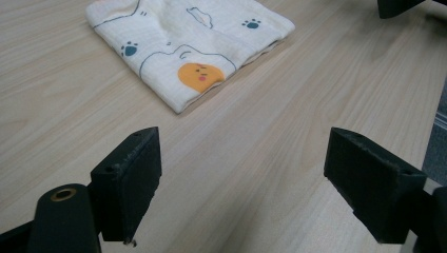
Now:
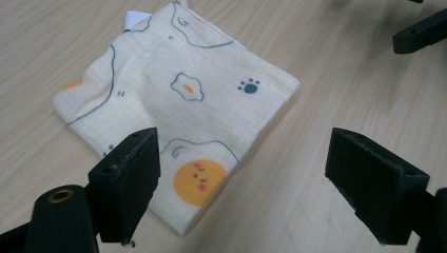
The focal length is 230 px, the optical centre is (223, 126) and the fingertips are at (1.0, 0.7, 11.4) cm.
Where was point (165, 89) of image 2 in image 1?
[182, 11]
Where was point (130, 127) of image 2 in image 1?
[147, 34]
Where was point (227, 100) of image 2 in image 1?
[232, 30]
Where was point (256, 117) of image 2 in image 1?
[255, 42]
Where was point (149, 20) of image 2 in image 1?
out of view
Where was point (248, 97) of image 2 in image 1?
[250, 30]
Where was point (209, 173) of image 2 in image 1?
[209, 71]
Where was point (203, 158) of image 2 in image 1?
[206, 63]
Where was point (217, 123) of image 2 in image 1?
[221, 41]
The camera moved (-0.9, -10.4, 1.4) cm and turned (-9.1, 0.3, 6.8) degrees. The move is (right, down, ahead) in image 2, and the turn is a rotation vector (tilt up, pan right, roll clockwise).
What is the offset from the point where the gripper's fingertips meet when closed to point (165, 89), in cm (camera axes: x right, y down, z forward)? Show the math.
In image 1: (182, 11)
Lens distortion: small
Without the rotation = (182, 11) rotated by (9.1, -0.3, -6.8) degrees = (160, -33)
Shift in y = -33 - 89 = -122 px
Pixels from centre = -33 - 126 = -159 px
Depth = (focal length × move down - pixels from centre × move ahead) / shift = (230 × (-10.4) - (-159) × 1.4) / (-122) = (-2392 - (-222.6)) / (-122) = -2169.4 / (-122) = 17.8 cm
Right of the camera = (x - centre x) × depth / focal length = (165 - 223) × 17.8 / 230 = -4.5 cm
Down from the camera = (y - centre y) × depth / focal length = (89 - 126) × 17.8 / 230 = -2.9 cm
Offset = (right, down, depth) - fingertips = (-4.5, -2.9, 17.8) - (1.0, 0.7, 11.4) = (-5.5, -3.6, 6.4) cm
Is that point where the fingertips would close? no
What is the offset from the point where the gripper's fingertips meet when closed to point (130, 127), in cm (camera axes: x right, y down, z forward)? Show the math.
In image 1: (147, 34)
Lens distortion: small
Without the rotation = (147, 34) rotated by (9.1, -0.3, -6.8) degrees = (126, -1)
Shift in y = -1 - 127 = -128 px
Pixels from centre = -1 - 126 = -127 px
Depth = (focal length × move down - pixels from centre × move ahead) / shift = (230 × (-10.4) - (-127) × 1.4) / (-128) = (-2392 - (-177.8)) / (-128) = -2214.2 / (-128) = 17.3 cm
Right of the camera = (x - centre x) × depth / focal length = (130 - 223) × 17.3 / 230 = -7.0 cm
Down from the camera = (y - centre y) × depth / focal length = (127 - 126) × 17.3 / 230 = 0.1 cm
Offset = (right, down, depth) - fingertips = (-7.0, 0.1, 17.3) - (1.0, 0.7, 11.4) = (-8.0, -0.6, 5.9) cm
Is that point where the fingertips would close? no
